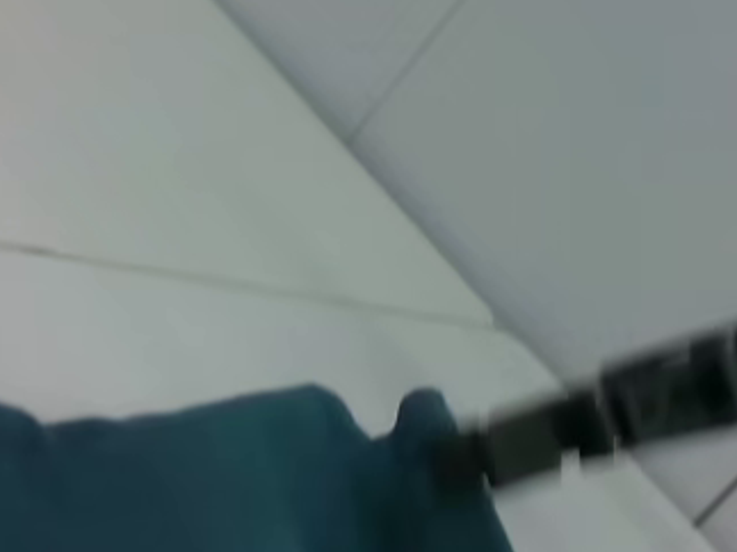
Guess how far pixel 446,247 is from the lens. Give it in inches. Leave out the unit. 40
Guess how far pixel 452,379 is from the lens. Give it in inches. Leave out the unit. 32
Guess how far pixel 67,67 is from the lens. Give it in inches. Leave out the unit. 30
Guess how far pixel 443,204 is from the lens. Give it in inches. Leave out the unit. 40
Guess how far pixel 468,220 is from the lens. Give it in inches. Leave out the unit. 40
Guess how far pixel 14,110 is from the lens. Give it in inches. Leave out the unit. 26
